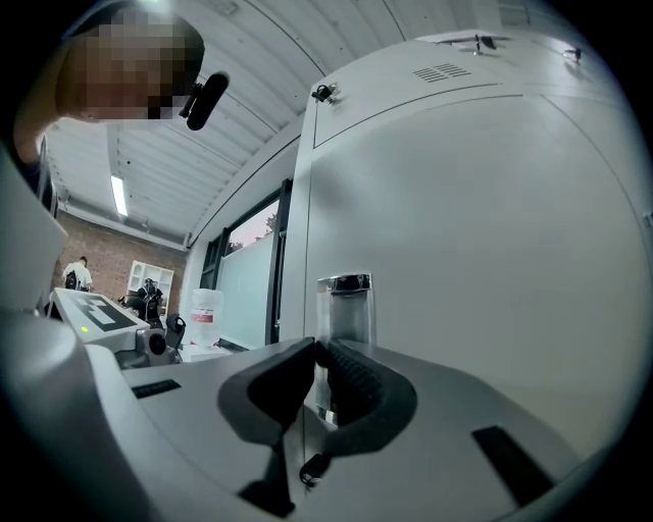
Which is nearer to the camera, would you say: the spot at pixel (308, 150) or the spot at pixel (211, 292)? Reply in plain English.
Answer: Looking at the spot at pixel (308, 150) and the spot at pixel (211, 292), the camera sits closer to the spot at pixel (308, 150).
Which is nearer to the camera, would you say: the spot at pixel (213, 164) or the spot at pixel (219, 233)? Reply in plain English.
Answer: Looking at the spot at pixel (213, 164) and the spot at pixel (219, 233), the camera sits closer to the spot at pixel (213, 164).
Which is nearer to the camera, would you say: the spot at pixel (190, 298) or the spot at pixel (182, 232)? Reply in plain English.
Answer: Looking at the spot at pixel (190, 298) and the spot at pixel (182, 232), the camera sits closer to the spot at pixel (190, 298).
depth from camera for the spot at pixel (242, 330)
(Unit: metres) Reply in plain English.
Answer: In this image, the depth of the spot at pixel (242, 330) is roughly 1.50 m.
